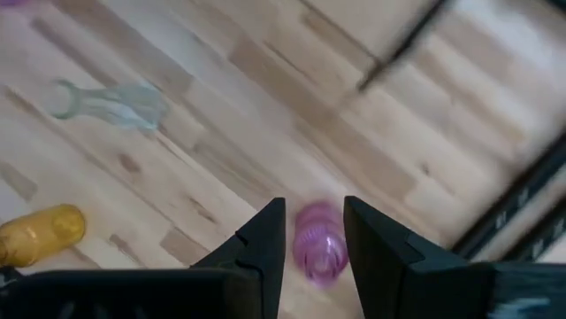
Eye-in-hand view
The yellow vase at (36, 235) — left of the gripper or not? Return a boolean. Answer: True
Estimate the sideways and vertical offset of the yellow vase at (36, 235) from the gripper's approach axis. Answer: 31.9 cm to the left / 15.2 cm down
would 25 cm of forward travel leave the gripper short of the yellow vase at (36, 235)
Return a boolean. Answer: False
